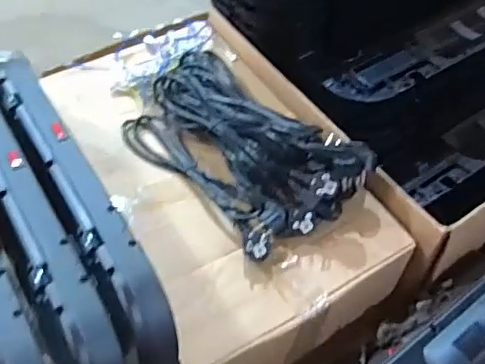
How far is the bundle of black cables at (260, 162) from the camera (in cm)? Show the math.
Opposite edges: (154, 79), (338, 216)
Actual size ≈ 31.2 cm
Apparent size = √((338 - 154)² + (216 - 79)²) = 229 px
Focal length ≈ 570 px
Depth = focal length · actual size / apparent size = 570 · 31.2 / 229 = 77.7 cm
